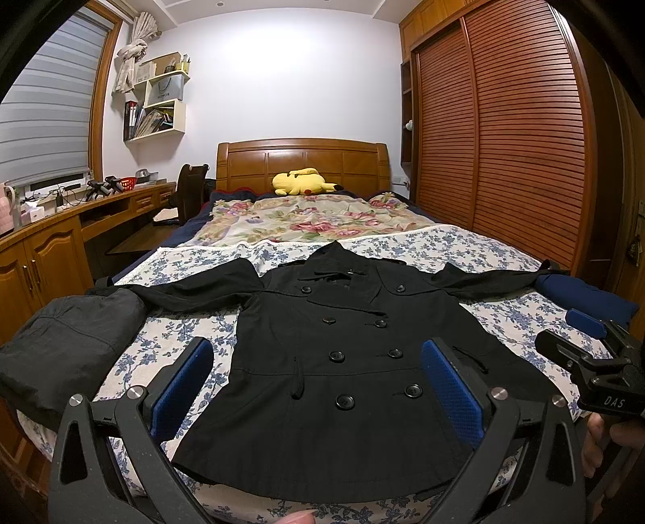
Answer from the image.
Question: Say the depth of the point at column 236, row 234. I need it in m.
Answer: 1.023 m.

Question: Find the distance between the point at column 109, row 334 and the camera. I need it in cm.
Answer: 30.8 cm.

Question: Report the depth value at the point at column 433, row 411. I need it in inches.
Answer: 9.3 in.

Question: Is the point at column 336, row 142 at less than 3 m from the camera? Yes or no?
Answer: Yes.

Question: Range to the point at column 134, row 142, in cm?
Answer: 150.8 cm.

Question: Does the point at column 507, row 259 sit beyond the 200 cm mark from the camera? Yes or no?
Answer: No.

